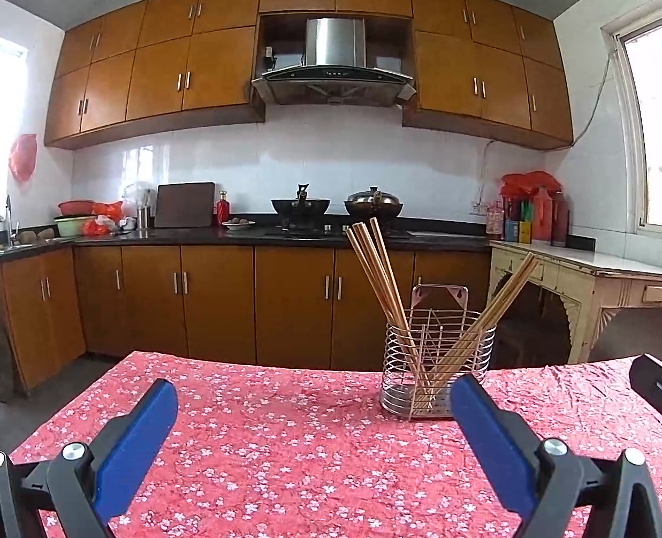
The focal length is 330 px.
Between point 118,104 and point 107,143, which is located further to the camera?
point 107,143

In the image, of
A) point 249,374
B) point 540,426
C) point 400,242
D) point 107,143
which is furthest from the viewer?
point 107,143

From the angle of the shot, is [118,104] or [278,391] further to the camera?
[118,104]

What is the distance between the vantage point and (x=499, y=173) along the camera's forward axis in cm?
193.8

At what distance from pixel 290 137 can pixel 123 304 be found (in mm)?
1362

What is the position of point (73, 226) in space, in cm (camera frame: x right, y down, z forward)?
(-164.9, -30.1, 164.0)

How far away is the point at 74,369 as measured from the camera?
4.529ft

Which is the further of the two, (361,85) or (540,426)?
(361,85)

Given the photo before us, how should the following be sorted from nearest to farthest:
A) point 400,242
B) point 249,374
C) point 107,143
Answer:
point 249,374
point 400,242
point 107,143

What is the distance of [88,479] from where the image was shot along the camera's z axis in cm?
5.3

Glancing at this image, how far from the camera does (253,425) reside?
0.36 meters

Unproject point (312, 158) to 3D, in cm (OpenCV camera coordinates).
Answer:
(-10.8, -66.9, 191.8)

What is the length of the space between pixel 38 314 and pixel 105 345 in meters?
0.48

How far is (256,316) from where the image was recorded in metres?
1.51

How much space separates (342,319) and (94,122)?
189.2 centimetres

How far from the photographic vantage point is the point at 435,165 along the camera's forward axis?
6.337ft

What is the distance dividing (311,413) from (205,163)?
6.243ft

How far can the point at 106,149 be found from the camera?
187.7cm

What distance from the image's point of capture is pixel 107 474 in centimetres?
5.7

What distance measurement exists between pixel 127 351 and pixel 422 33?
242.1cm

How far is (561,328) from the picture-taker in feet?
3.90

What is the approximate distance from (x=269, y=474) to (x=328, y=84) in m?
1.71

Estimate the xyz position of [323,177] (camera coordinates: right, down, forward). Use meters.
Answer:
(-0.042, -0.547, 1.938)
